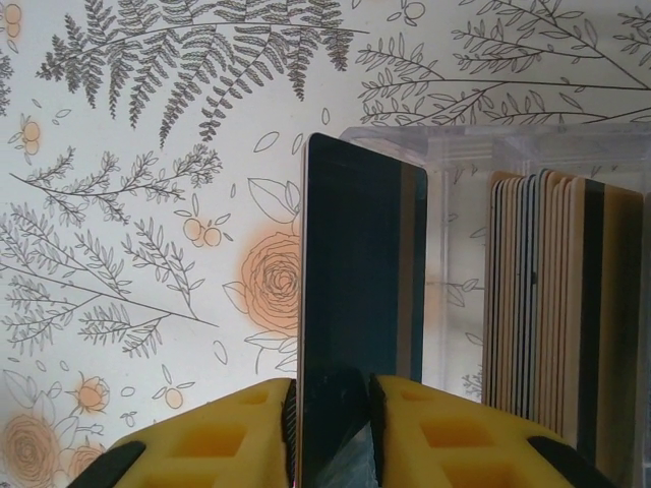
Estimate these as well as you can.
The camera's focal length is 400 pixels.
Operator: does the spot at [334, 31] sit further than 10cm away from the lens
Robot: Yep
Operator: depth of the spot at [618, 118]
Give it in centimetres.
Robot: 12.7cm
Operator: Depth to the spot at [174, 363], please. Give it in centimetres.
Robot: 17.8cm
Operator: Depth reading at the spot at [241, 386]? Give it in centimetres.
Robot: 16.9cm
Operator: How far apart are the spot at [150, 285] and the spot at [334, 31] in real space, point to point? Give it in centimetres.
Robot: 13.4cm
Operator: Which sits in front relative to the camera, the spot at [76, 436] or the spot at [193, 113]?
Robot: The spot at [193, 113]
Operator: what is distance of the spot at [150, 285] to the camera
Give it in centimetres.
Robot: 18.0cm
